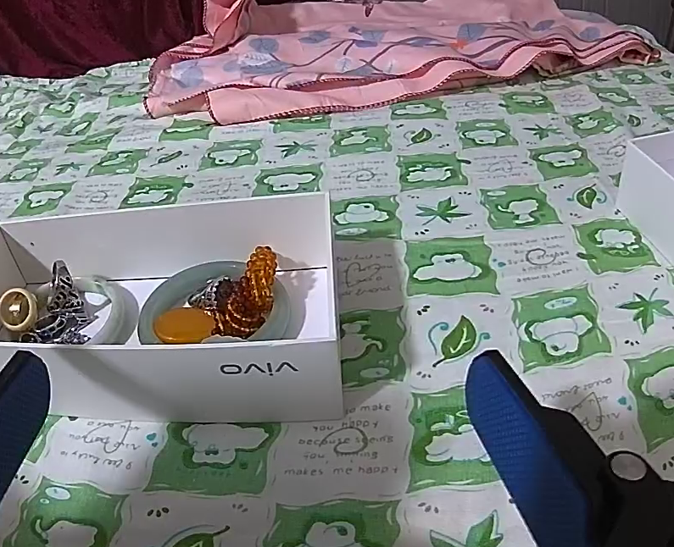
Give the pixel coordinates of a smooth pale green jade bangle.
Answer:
(114, 302)

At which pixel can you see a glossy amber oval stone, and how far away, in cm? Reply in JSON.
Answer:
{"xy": [178, 323], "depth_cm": 22.6}

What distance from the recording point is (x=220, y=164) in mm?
361

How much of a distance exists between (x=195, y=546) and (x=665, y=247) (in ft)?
0.86

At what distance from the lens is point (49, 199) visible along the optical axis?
1.126 feet

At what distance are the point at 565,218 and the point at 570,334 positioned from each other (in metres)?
0.09

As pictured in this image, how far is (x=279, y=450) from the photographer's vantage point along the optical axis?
18.6cm

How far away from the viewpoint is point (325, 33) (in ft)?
1.85

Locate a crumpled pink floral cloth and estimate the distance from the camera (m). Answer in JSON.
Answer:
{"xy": [389, 57], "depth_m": 0.448}

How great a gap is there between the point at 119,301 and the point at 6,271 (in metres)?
0.08

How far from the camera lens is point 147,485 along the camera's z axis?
6.85 inches

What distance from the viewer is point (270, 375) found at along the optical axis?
17.8cm

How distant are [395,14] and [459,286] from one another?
54.6 centimetres

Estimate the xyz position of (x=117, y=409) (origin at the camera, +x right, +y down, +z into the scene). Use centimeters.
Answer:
(-8.6, 5.7, 19.2)

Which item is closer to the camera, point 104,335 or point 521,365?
point 521,365

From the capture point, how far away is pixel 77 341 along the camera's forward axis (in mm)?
230

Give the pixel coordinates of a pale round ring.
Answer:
[18, 309]

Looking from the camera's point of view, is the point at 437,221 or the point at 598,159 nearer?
the point at 437,221

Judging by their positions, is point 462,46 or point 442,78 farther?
point 462,46

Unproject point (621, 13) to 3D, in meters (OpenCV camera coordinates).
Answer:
(0.489, -0.404, 0.690)

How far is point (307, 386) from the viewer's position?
0.18 metres
